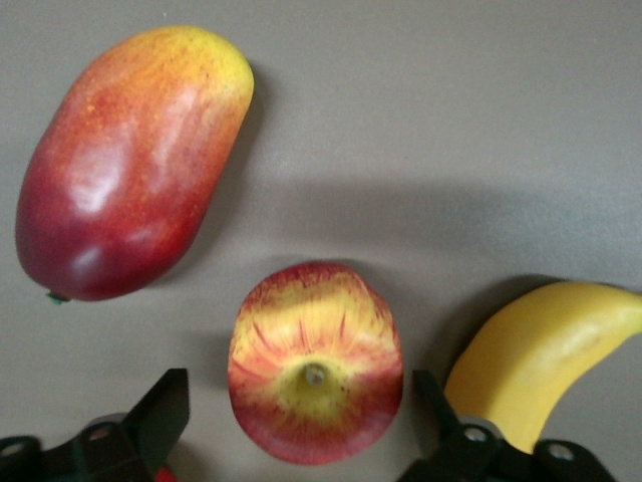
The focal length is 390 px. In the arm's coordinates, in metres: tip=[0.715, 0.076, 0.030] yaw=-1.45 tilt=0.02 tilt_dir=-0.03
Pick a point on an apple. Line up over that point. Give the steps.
Apple: pixel (314, 376)
Going straight down, the gripper lands at: (299, 392)
Gap right in the image ≈ 0.007 m
Gap up in the image ≈ 0.019 m
Image right, in the arm's axes = (cos(yaw), sin(yaw)) = (cos(-1.45), sin(-1.45)) = (0.121, -0.993)
Image up, in the arm's axes = (-sin(yaw), cos(yaw)) = (0.993, 0.121)
Move = gap right × image right + gap up × image up = 0.007 × (0.121, -0.993) + 0.019 × (0.993, 0.121) = (0.020, -0.005) m
Target = tip + move = (0.715, 0.076) + (0.020, -0.005) = (0.735, 0.071) m
Distance to move = √(0.020² + (-0.005)²) = 0.021 m
Lined up to begin with (within 0.02 m)? 0.021 ≥ 0.02, so no
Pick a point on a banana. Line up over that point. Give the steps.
Banana: pixel (542, 356)
Going straight down, the gripper lands at: (299, 392)
Gap right in the image ≈ 0.101 m
Gap up in the image ≈ 0.015 m
Image right, in the arm's axes = (cos(yaw), sin(yaw)) = (cos(-1.45), sin(-1.45)) = (0.121, -0.993)
Image up, in the arm's axes = (-sin(yaw), cos(yaw)) = (0.993, 0.121)
Move = gap right × image right + gap up × image up = 0.101 × (0.121, -0.993) + 0.015 × (0.993, 0.121) = (0.027, -0.098) m
Target = tip + move = (0.715, 0.076) + (0.027, -0.098) = (0.742, -0.022) m
Distance to move = √(0.027² + (-0.098)²) = 0.102 m
Lined up to begin with (within 0.02 m)? 0.102 ≥ 0.02, so no
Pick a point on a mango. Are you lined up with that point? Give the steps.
Mango: pixel (126, 161)
Going straight down, the gripper lands at: (299, 392)
Gap right in the image ≈ -0.055 m
Gap up in the image ≈ 0.094 m
Image right, in the arm's axes = (cos(yaw), sin(yaw)) = (cos(-1.45), sin(-1.45)) = (0.121, -0.993)
Image up, in the arm's axes = (-sin(yaw), cos(yaw)) = (0.993, 0.121)
Move = gap right × image right + gap up × image up = -0.055 × (0.121, -0.993) + 0.094 × (0.993, 0.121) = (0.087, 0.066) m
Target = tip + move = (0.715, 0.076) + (0.087, 0.066) = (0.802, 0.142) m
Distance to move = √(0.087² + 0.066²) = 0.109 m
Lined up (within 0.02 m)? 0.109 ≥ 0.02, so no
